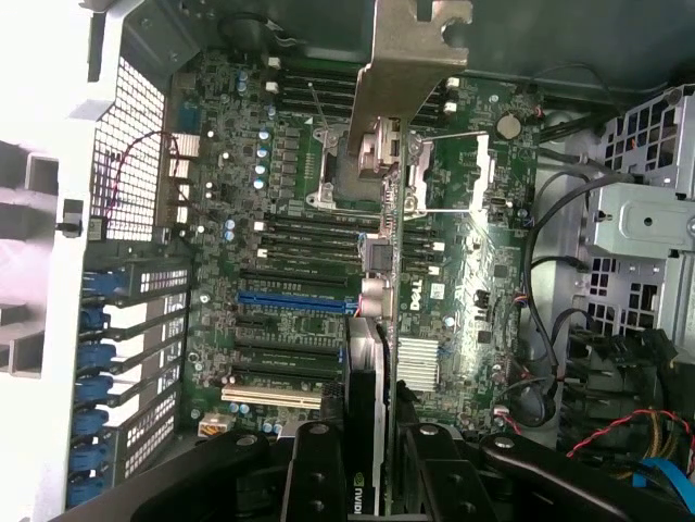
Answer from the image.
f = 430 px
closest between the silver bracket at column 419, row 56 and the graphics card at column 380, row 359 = silver bracket
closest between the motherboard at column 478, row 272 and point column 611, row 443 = point column 611, row 443
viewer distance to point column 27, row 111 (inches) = 14.9
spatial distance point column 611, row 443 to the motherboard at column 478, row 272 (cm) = 15.6
